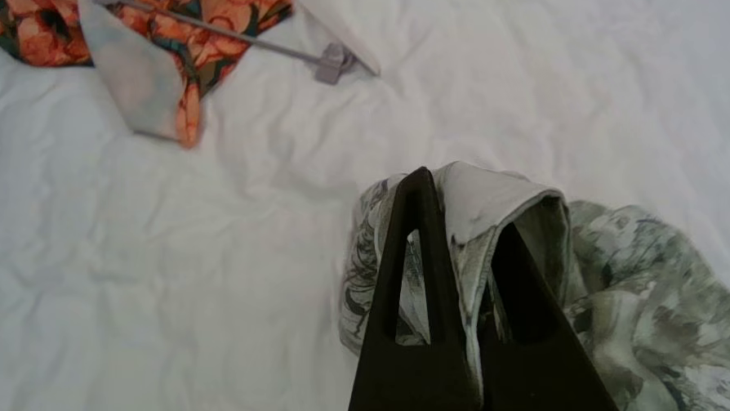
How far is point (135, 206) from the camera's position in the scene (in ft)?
1.933

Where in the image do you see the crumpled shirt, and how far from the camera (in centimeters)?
[657, 324], 39.0 centimeters

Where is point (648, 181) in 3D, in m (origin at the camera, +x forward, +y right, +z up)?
(0.548, 0.303, 0.025)

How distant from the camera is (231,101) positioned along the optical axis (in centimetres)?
65.9

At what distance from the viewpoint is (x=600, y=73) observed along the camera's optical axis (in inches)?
24.80

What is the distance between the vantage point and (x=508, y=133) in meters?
0.600

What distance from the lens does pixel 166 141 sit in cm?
63.1

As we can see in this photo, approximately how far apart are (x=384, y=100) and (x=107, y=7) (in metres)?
0.394

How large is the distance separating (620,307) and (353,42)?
45.1cm

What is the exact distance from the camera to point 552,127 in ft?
1.960

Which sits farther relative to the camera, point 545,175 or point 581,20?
point 581,20

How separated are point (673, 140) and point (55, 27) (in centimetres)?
75.7

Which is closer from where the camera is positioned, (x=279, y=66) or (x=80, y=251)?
(x=80, y=251)

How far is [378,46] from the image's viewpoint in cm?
68.3

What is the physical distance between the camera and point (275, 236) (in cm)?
56.2

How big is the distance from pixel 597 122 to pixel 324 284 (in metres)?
0.359

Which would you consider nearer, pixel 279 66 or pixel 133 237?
pixel 133 237

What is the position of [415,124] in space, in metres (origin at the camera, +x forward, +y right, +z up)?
(0.619, 0.059, 0.094)
